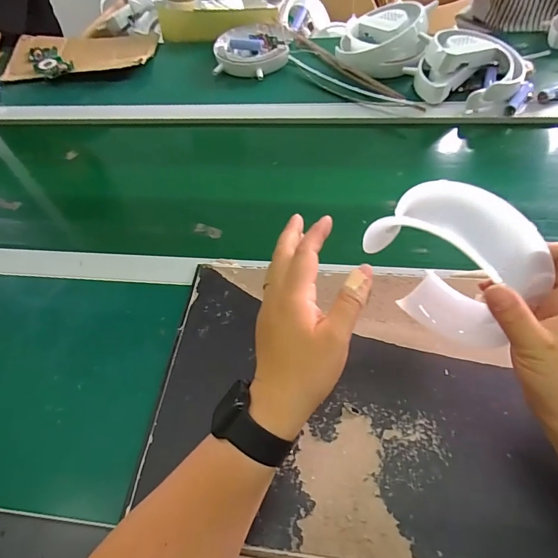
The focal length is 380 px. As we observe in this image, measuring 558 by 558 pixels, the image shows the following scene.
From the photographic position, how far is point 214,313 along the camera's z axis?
1.417 ft

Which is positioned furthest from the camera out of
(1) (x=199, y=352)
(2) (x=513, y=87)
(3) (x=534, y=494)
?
(2) (x=513, y=87)

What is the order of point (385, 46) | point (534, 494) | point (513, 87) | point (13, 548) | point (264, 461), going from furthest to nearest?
1. point (13, 548)
2. point (385, 46)
3. point (513, 87)
4. point (534, 494)
5. point (264, 461)

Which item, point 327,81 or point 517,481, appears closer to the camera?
point 517,481

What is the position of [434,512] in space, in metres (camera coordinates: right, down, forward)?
(0.125, 0.188, 0.309)

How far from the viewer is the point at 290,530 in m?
0.310

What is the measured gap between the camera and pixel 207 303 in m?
0.440

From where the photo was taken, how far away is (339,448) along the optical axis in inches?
13.47

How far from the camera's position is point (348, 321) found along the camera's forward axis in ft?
0.879

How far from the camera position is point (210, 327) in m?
0.422

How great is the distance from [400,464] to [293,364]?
15.3 cm

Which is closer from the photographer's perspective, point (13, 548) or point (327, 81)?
point (327, 81)

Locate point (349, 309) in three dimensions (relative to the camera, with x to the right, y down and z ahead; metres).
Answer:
(0.049, 0.021, 0.269)

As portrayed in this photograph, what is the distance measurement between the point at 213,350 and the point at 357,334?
0.504 feet

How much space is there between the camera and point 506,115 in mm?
602

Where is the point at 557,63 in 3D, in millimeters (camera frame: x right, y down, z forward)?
(502, -389, 693)

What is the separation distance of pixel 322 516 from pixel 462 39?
0.707 m

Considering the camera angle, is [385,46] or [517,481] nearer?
[517,481]

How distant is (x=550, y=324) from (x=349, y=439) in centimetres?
18.6

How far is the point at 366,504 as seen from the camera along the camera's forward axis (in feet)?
1.037

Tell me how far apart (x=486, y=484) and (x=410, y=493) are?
0.062 meters

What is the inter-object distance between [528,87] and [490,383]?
50.8cm

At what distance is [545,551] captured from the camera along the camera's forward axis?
0.291 m
